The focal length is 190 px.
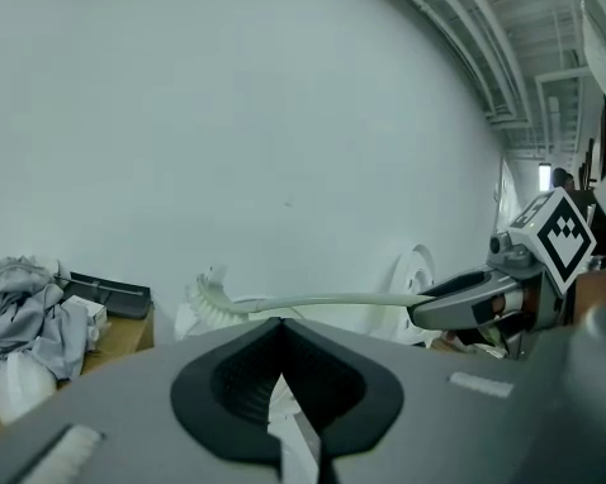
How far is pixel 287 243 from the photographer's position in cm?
62.5

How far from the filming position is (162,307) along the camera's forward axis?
484 millimetres

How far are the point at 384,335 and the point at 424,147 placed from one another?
0.943 m

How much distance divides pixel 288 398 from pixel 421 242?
97.0 centimetres

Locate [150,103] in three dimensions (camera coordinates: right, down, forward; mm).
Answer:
(-405, -378, 346)

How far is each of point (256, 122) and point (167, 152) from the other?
0.270 metres

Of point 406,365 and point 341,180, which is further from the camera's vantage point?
point 341,180

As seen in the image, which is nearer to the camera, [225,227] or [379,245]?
[225,227]

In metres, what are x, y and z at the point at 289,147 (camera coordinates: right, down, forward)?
(-0.037, -0.296, 0.558)

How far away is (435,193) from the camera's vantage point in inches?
38.89

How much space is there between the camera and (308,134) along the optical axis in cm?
57.7

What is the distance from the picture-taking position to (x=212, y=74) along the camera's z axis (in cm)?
39.9

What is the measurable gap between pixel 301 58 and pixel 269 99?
0.713 ft

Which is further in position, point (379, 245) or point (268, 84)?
point (379, 245)

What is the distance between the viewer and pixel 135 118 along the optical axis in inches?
13.29

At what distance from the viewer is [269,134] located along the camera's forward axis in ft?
1.709

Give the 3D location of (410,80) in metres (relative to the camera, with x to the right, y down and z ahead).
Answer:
(0.587, -0.821, 0.755)

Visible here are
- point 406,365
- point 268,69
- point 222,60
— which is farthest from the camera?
point 268,69

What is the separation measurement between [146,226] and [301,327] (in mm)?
539

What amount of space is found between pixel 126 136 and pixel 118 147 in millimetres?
38

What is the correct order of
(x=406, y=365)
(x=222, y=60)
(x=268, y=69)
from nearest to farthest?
(x=406, y=365) < (x=222, y=60) < (x=268, y=69)

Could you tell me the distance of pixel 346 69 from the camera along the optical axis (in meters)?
0.583

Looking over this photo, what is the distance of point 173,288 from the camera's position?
1.602 feet
